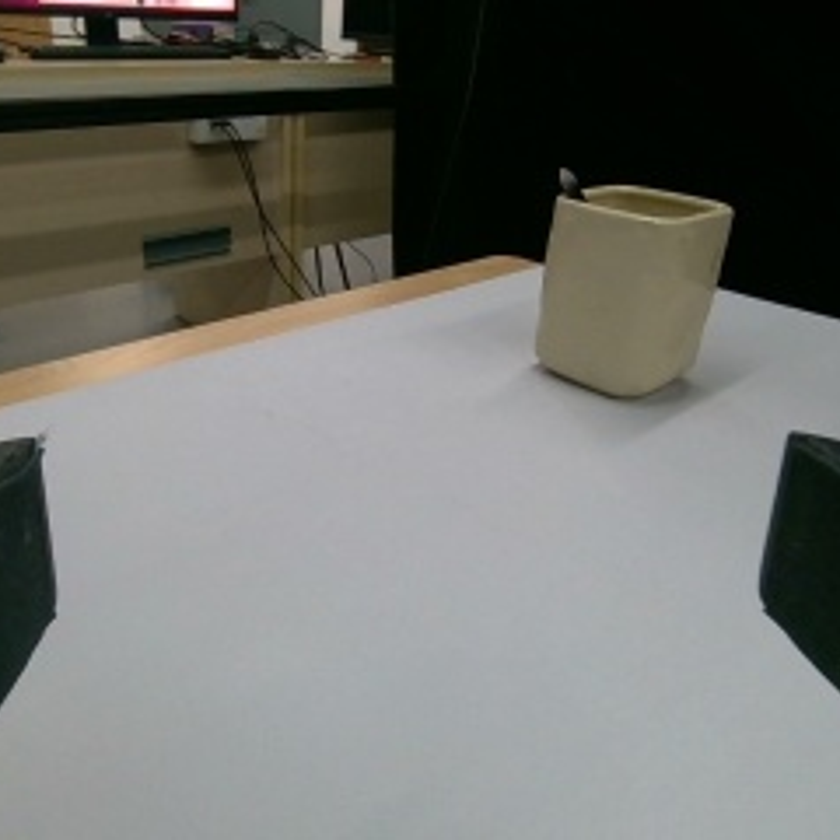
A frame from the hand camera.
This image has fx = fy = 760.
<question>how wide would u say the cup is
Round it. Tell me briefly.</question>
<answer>Somewhere near 10 centimetres.</answer>
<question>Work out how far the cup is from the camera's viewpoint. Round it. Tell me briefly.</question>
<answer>Somewhere near 42 centimetres.</answer>
